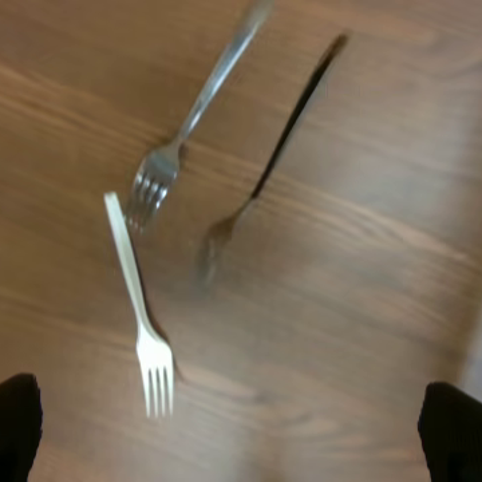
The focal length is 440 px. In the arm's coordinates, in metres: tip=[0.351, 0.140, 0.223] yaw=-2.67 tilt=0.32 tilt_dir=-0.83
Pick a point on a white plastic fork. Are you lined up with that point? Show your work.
White plastic fork: pixel (153, 347)
Going straight down, the gripper lands at: (259, 243)
Gap right in the image ≈ -0.082 m
Gap up in the image ≈ -0.083 m
Image right, in the arm's axes = (cos(yaw), sin(yaw)) = (cos(-2.67), sin(-2.67)) = (-0.891, -0.454)
Image up, in the arm's axes = (-sin(yaw), cos(yaw)) = (0.454, -0.891)
Move = gap right · image right + gap up · image up = -0.082 · (-0.891, -0.454) + (-0.083) · (0.454, -0.891) = (0.035, 0.111) m
New position = tip + move = (0.351, 0.140) + (0.035, 0.111) = (0.386, 0.251) m
Length of the move = √(0.035² + 0.111²) = 0.116 m
Lined up (within 0.02 m)? 0.116 ≥ 0.02, so no
